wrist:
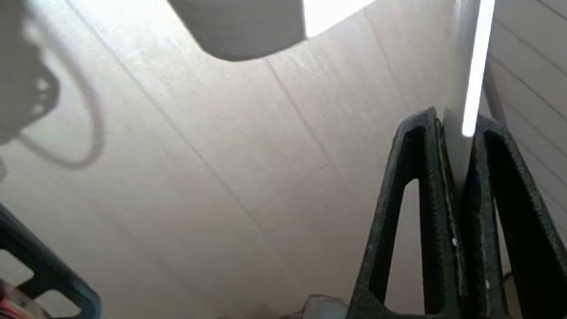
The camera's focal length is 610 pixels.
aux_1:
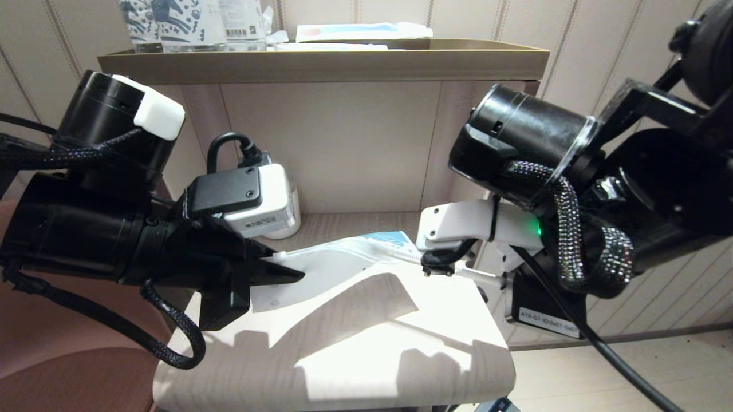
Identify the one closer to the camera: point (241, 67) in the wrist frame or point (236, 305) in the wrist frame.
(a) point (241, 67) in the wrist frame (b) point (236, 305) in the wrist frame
a
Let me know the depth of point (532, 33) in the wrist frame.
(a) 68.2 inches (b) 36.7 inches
b
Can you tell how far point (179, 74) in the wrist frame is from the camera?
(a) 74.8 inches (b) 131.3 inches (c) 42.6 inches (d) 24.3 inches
c
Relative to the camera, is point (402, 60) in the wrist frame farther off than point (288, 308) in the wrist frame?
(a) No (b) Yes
a
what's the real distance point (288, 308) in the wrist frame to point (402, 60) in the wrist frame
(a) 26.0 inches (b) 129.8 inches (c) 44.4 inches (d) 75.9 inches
a
